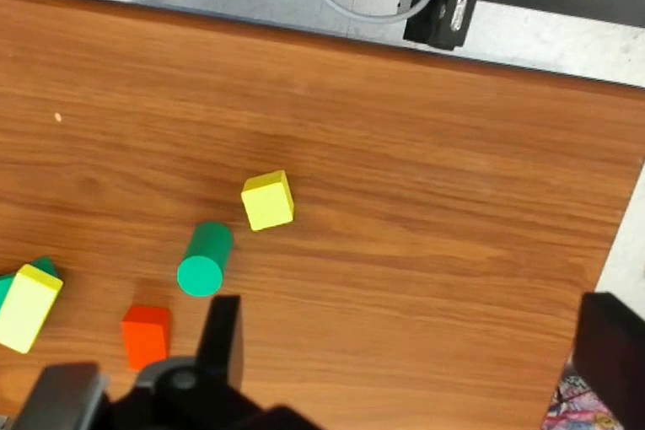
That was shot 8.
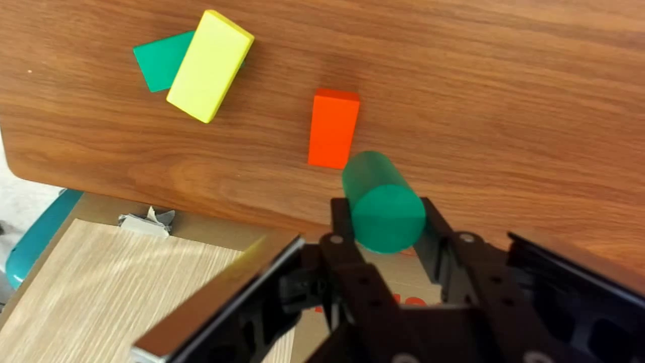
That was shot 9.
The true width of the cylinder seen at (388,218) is 27 millimetres.
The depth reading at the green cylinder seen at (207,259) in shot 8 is 394 millimetres.
